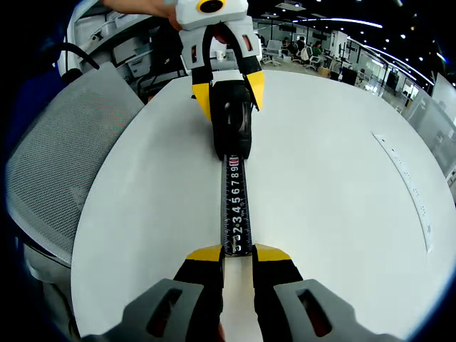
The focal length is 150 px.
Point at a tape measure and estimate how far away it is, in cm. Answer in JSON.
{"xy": [236, 238], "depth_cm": 11.4}
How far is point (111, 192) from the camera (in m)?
0.168
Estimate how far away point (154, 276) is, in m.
0.107
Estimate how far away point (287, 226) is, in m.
0.135
